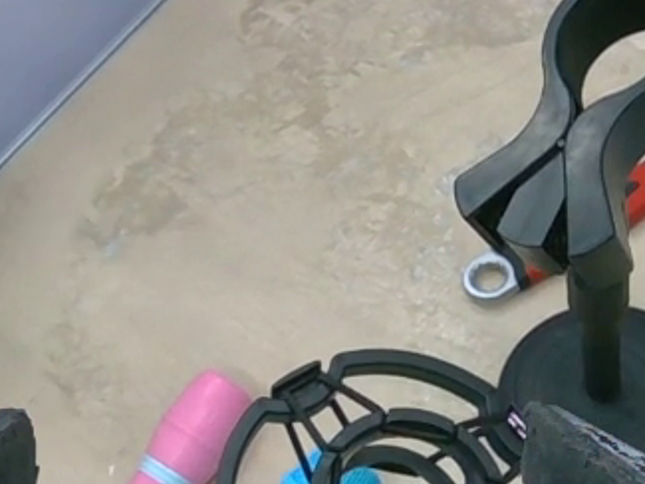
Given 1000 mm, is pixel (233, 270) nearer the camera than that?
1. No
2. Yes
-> 2
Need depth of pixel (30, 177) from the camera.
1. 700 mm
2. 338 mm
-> 1
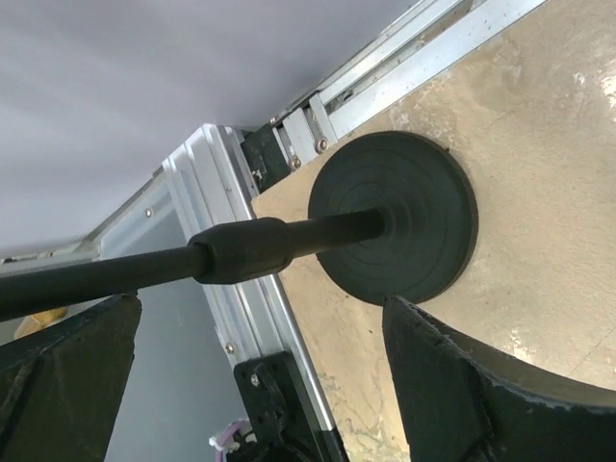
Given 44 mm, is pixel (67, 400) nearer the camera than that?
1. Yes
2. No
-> 2
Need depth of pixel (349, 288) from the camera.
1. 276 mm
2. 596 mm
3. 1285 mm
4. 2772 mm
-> 1
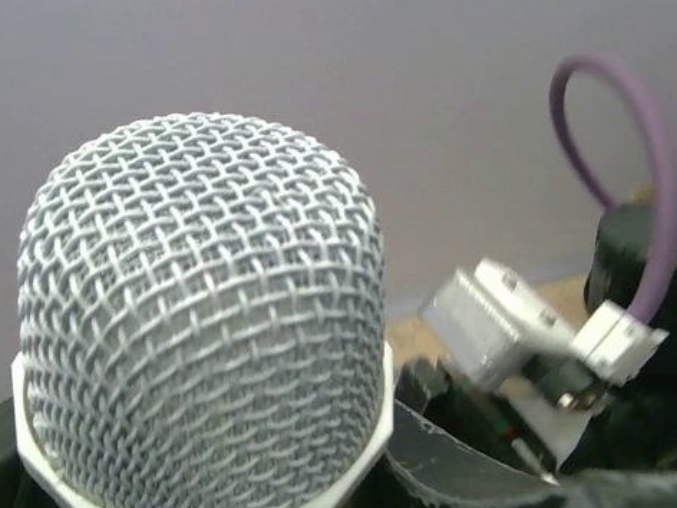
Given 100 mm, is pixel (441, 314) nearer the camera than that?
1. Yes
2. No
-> 2
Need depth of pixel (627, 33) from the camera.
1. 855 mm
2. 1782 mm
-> 1
